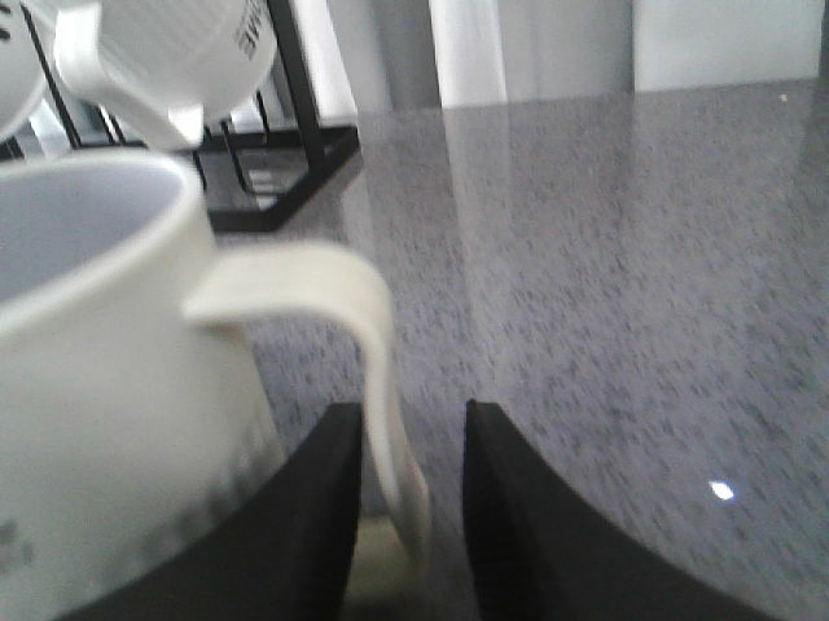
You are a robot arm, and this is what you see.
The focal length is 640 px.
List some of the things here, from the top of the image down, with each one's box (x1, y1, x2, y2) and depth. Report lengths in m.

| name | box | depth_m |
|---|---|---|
| white mug | [25, 0, 276, 150] | 0.281 |
| white mug | [0, 150, 430, 621] | 0.090 |

